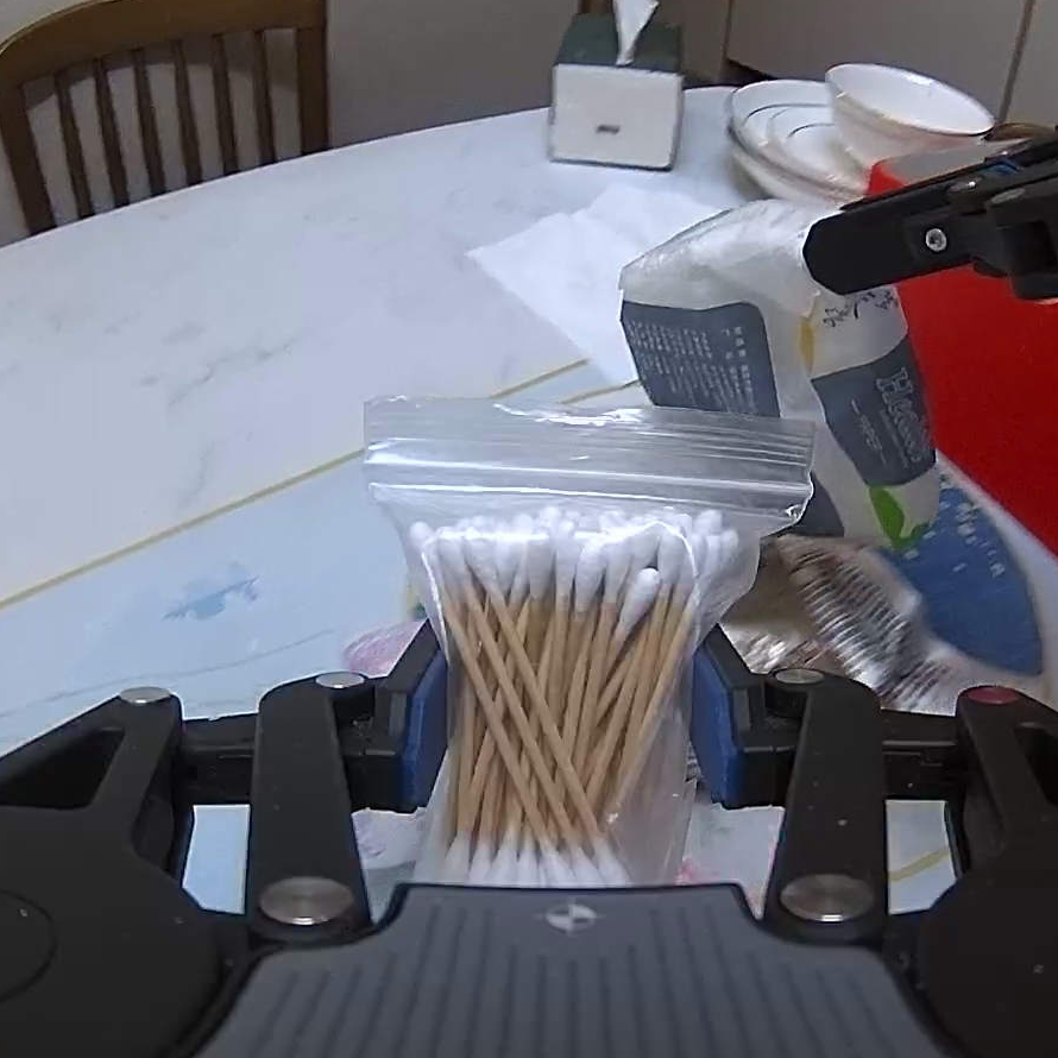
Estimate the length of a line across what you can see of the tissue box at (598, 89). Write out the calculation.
Actual span: about 8.7 cm
Endpoints: (553, 85), (682, 97)
Span in the image = sqrt((682 - 553)^2 + (97 - 85)^2) = 130 px
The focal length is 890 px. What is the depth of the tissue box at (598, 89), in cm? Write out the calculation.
Distance = focal length * actual span / span in the image = 890 * 8.7 / 130 = 59.6 cm
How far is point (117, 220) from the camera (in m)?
0.52
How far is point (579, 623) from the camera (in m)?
0.14
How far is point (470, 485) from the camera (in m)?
0.15
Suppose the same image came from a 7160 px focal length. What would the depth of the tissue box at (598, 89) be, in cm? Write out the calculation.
Distance = focal length * actual span / span in the image = 7160 * 8.7 / 130 = 479.2 cm
